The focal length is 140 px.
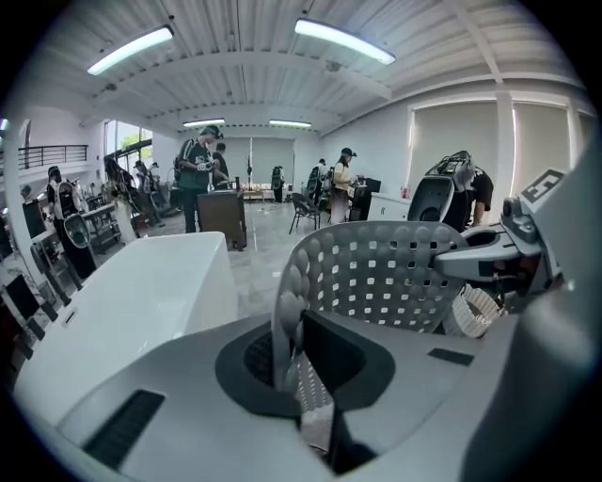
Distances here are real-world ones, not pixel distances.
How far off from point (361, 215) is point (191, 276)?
300.4 centimetres

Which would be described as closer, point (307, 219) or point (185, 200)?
point (185, 200)

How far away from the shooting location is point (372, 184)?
2.610 metres

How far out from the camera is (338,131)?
11.778 feet

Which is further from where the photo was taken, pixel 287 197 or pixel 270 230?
pixel 287 197

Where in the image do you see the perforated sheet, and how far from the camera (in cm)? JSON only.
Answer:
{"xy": [395, 278], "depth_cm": 15.7}

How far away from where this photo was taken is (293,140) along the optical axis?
4258 millimetres

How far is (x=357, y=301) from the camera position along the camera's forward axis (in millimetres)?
172

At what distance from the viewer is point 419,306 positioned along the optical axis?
147 mm

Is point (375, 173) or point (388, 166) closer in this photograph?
point (388, 166)

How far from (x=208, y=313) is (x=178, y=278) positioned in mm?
529

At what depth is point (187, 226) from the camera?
1.597 m

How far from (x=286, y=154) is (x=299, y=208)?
335.4 cm

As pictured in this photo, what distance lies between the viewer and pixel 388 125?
6.973ft

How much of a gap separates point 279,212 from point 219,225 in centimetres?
225.1

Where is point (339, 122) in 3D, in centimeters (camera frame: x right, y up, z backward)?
(109.0, 331.0, -325.4)

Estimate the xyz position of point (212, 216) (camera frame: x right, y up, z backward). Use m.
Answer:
(-1.010, 0.266, -1.463)

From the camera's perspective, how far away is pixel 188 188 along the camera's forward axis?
1450mm
